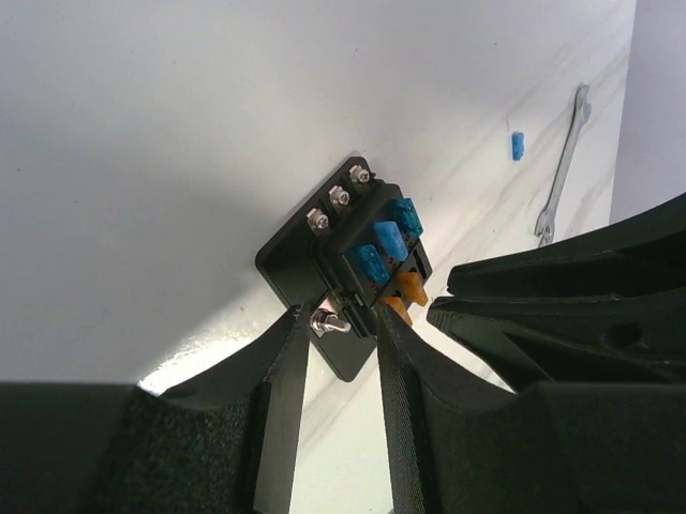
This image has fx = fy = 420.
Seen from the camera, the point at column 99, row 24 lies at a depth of 10.3 cm.
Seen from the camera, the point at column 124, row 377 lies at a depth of 12.1 cm.
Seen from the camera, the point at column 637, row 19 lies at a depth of 50.9 cm.
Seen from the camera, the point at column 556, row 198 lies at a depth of 37.8 cm.
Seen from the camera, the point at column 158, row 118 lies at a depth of 11.7 cm.
